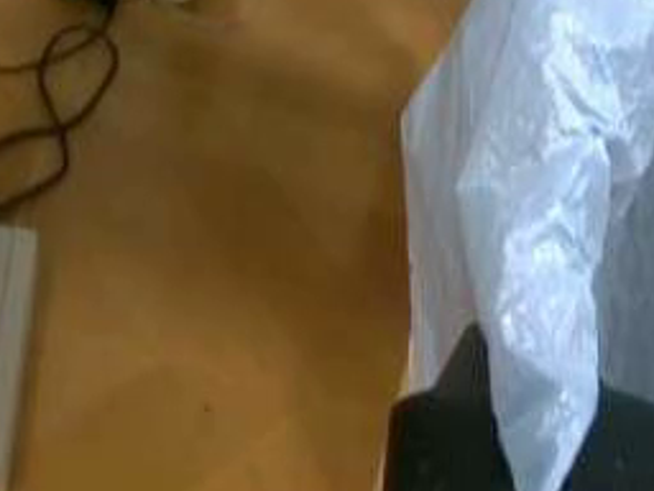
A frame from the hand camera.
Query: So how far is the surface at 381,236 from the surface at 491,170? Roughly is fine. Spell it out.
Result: One hundred fourteen centimetres
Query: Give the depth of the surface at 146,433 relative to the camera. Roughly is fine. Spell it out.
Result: Ninety-seven centimetres
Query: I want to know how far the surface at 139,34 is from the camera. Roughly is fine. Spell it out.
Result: One hundred thirty-five centimetres
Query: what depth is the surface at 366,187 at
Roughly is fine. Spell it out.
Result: One hundred twenty-nine centimetres
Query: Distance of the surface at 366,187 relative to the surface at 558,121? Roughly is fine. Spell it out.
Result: One hundred eighteen centimetres
